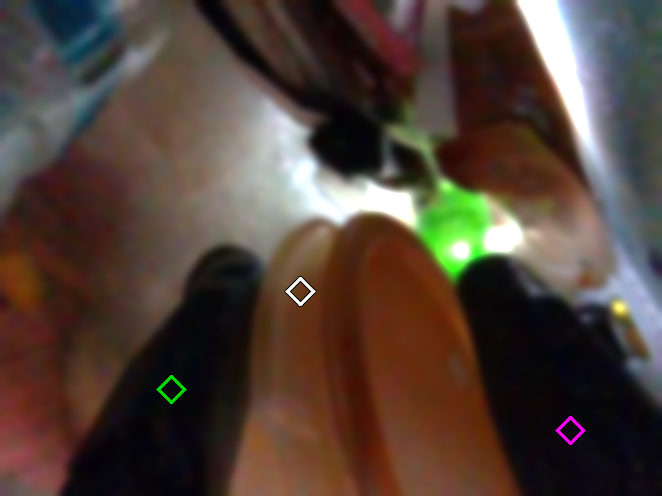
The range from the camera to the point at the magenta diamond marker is 60 millimetres.
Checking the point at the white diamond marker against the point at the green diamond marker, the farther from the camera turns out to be the point at the white diamond marker.
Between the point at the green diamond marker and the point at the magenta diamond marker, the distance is 58 millimetres.
